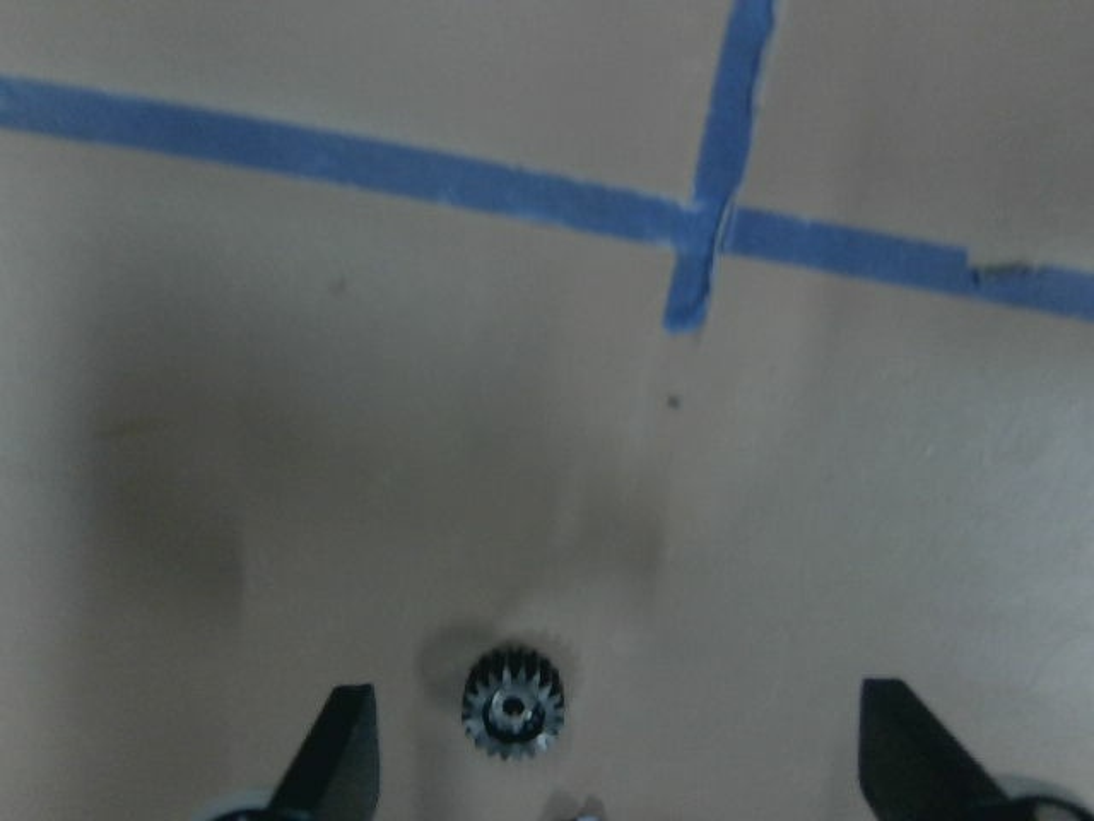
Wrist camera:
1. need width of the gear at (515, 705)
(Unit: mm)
21 mm.
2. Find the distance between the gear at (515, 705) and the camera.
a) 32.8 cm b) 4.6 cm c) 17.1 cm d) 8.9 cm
c
